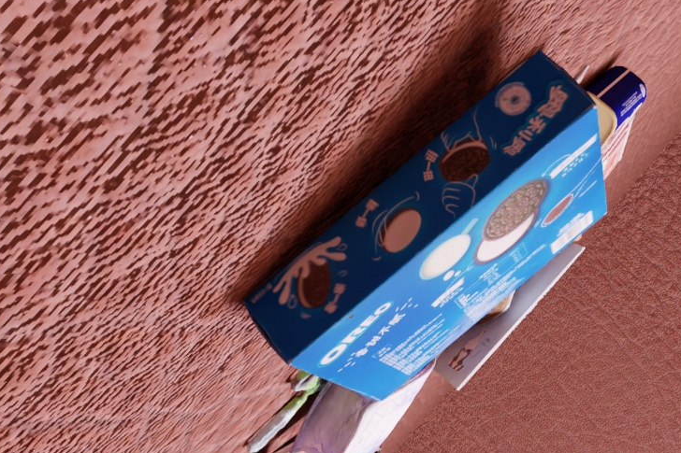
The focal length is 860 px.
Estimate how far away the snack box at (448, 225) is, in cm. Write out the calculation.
Edge pixels: (283, 362), (592, 99)
True size ≈ 27.8 cm
Apparent size = √((592 - 283)² + (362 - 99)²) = 406 px
Depth = focal length × true size / apparent size = 860 × 27.8 / 406 = 58.9 cm
